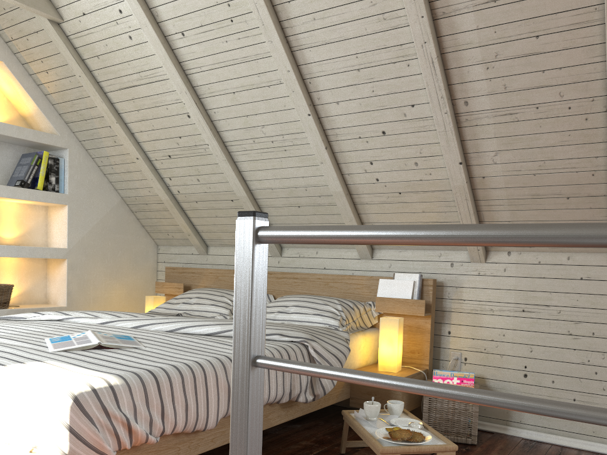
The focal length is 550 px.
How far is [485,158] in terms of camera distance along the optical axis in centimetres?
229

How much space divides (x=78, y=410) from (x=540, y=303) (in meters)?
2.00

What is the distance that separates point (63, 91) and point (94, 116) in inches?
8.0

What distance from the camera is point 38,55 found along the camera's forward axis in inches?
120

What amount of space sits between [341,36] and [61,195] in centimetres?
200

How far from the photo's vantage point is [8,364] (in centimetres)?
150

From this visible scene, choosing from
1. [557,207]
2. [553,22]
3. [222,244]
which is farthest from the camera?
[222,244]

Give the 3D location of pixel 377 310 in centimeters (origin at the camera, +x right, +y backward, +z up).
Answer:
(37, -270, -41)

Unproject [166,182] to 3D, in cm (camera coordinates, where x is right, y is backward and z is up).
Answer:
(-81, -333, 26)

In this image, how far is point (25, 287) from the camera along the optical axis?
3.31 m

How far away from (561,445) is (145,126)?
8.50ft

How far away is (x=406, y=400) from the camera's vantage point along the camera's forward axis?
2405mm

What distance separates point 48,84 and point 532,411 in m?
3.26

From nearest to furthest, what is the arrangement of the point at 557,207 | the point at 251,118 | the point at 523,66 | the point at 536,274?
1. the point at 523,66
2. the point at 557,207
3. the point at 536,274
4. the point at 251,118

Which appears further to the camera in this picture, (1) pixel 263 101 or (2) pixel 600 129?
(1) pixel 263 101

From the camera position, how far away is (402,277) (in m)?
2.70

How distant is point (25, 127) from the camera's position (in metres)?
3.36

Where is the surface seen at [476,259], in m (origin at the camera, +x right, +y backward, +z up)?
(0.82, -2.62, -0.15)

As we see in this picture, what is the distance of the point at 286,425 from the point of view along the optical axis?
8.15ft

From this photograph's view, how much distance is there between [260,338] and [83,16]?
2.47 metres

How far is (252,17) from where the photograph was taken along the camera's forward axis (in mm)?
2319

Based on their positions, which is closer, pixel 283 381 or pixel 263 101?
pixel 283 381
